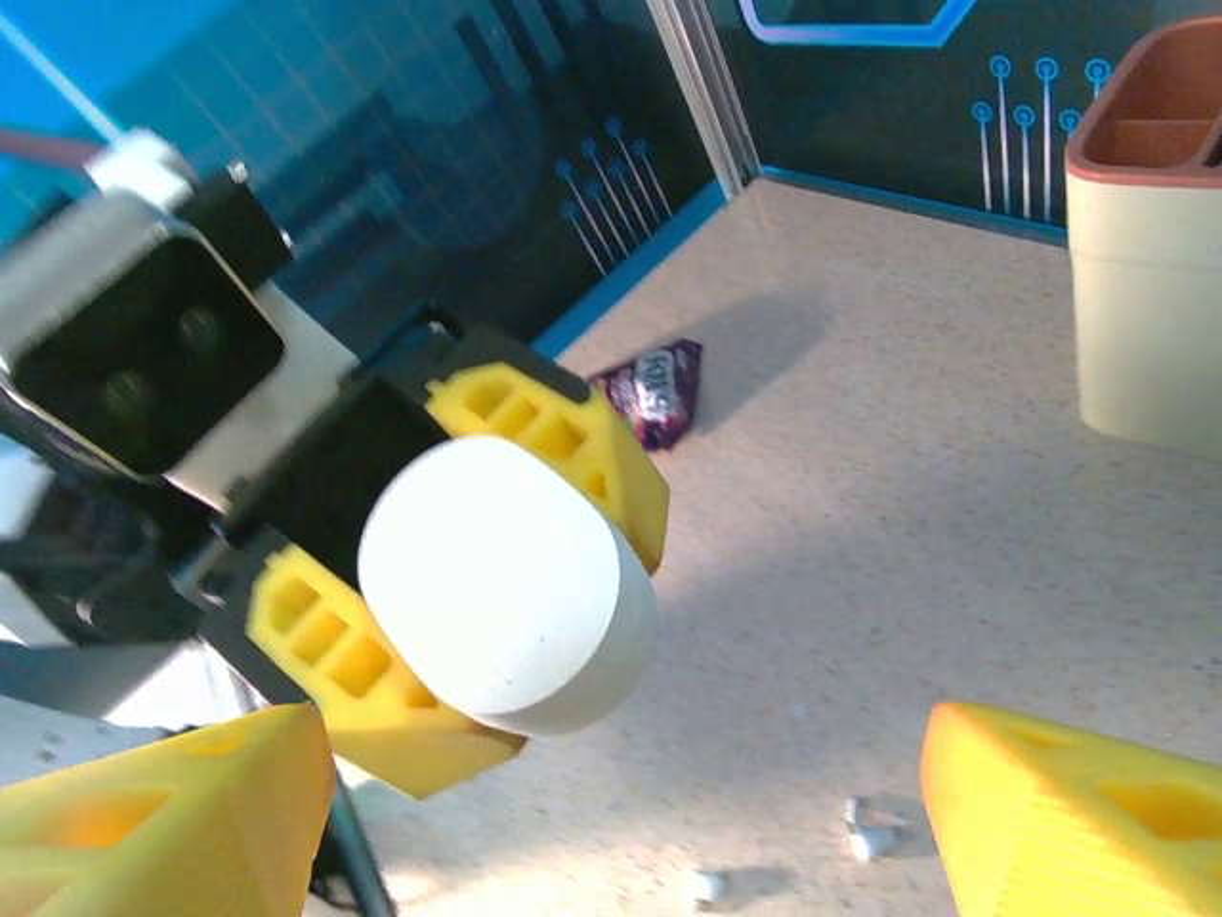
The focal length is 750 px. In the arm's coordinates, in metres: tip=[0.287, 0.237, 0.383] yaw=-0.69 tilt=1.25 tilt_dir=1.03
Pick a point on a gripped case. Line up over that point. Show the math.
Gripped case: at (501, 583)
Where the gripper would land: below the image
Offset right in the image ≈ -0.023 m
Offset up in the image ≈ 0.032 m
Image right, in the arm's axes = (cos(yaw), sin(yaw)) = (cos(-0.69), sin(-0.69)) = (0.771, -0.637)
Image up, in the arm's axes = (-sin(yaw), cos(yaw)) = (0.637, 0.771)
Move = offset right × image right + offset up × image up = -0.023 × (0.771, -0.637) + 0.032 × (0.637, 0.771) = (0.003, 0.039) m
Goal = tip + move = (0.287, 0.237) + (0.003, 0.039) = (0.290, 0.276) m
Distance to move = √(0.003² + 0.039²) = 0.039 m
Lined up before the move (within 0.02 m)? 0.039 ≥ 0.02, so no
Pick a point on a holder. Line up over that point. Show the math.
Holder: at (1146, 287)
Where the gripper would land: below the image
Offset right in the image ≈ 0.194 m
Offset up in the image ≈ 0.286 m
Image right, in the arm's axes = (cos(yaw), sin(yaw)) = (cos(-0.69), sin(-0.69)) = (0.771, -0.637)
Image up, in the arm's axes = (-sin(yaw), cos(yaw)) = (0.637, 0.771)
Move = offset right × image right + offset up × image up = 0.194 × (0.771, -0.637) + 0.286 × (0.637, 0.771) = (0.332, 0.097) m
Goal = tip + move = (0.287, 0.237) + (0.332, 0.097) = (0.619, 0.334) m
Distance to move = √(0.332² + 0.097²) = 0.346 m
Lined up before the move (within 0.02 m)? 0.346 ≥ 0.02, so no
